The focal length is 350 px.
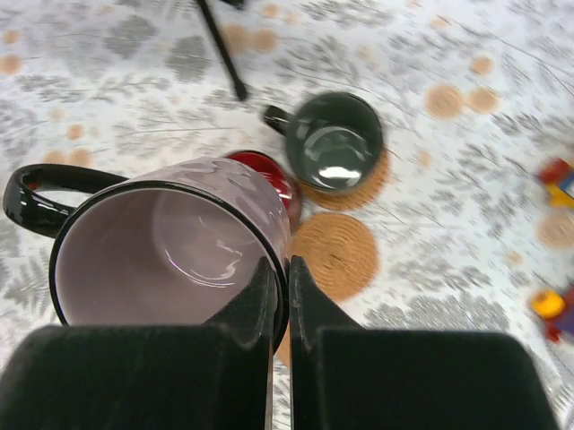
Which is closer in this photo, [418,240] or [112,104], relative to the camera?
[418,240]

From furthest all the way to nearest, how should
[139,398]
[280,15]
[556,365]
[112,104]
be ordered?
[112,104] → [280,15] → [556,365] → [139,398]

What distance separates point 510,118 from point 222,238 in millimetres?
356

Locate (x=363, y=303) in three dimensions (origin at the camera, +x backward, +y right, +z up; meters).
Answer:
(-0.395, 0.086, -0.095)

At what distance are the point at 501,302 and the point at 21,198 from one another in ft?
1.375

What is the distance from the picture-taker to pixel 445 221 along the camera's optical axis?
384 millimetres

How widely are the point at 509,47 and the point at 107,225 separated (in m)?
0.438

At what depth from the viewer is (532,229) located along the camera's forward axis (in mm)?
370

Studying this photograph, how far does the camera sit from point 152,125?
444 millimetres

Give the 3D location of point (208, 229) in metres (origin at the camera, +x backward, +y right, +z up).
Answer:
(-0.183, -0.041, -0.006)

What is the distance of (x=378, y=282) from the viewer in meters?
0.393

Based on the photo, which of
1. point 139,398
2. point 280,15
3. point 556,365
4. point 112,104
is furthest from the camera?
point 112,104

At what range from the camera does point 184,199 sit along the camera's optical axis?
0.577 feet

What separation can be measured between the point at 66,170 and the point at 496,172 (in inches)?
15.50

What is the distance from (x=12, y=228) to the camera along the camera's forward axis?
473 mm

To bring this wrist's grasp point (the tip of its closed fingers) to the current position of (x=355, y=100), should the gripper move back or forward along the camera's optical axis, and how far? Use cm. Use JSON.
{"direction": "forward", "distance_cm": 16.2}

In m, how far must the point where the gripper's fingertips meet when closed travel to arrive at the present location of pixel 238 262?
0.046

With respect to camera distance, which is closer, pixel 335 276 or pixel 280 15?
pixel 335 276

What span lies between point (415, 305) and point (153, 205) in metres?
0.315

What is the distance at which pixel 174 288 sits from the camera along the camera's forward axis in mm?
181

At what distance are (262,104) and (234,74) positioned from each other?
0.052 meters

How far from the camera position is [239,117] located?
1.397 feet

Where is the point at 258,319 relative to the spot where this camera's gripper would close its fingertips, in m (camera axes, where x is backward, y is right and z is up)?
(0.067, -0.005, -0.004)

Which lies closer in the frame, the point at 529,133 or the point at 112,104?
the point at 529,133

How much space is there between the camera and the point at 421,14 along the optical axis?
0.395m

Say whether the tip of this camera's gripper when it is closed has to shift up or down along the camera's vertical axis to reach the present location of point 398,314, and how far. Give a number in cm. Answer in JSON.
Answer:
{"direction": "down", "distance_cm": 8.7}

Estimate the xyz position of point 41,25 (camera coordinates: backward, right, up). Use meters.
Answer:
(-0.477, -0.336, 0.265)
